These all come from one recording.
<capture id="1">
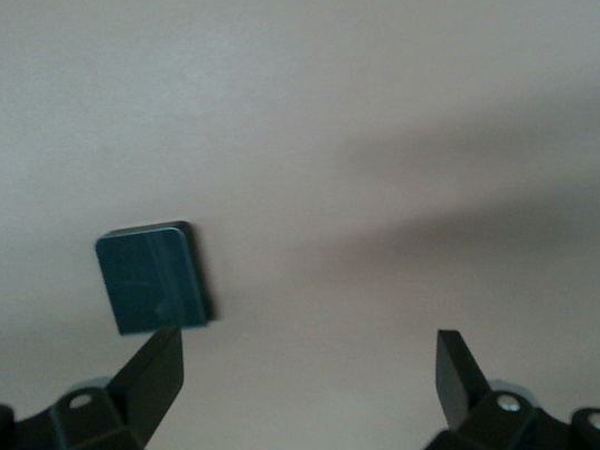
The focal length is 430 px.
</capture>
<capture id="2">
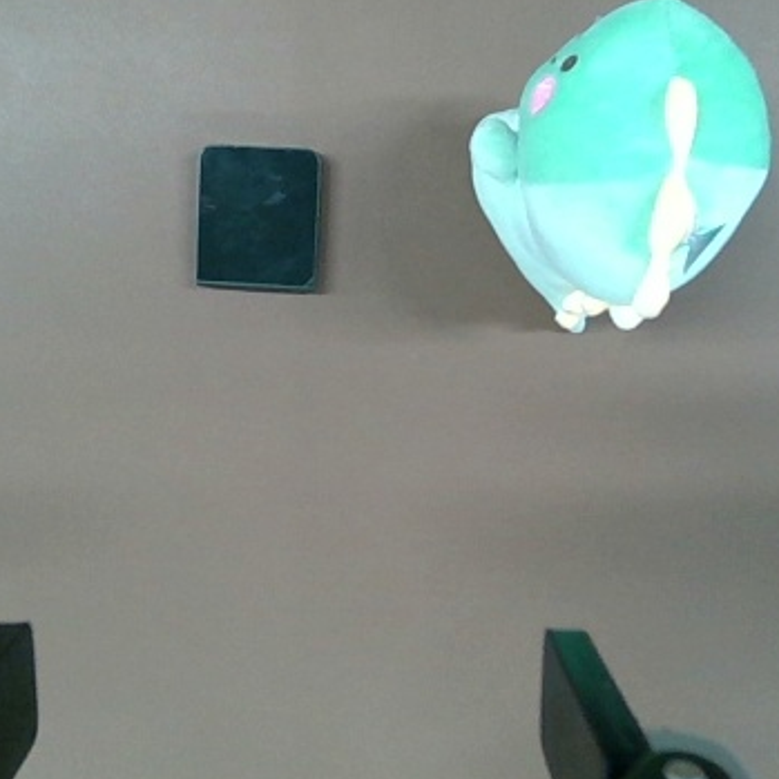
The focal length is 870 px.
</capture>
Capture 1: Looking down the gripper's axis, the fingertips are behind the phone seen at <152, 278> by 16.6 cm.
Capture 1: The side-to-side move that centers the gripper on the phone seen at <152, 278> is 13.3 cm to the left.
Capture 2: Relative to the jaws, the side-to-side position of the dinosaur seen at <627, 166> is 12.0 cm to the right.
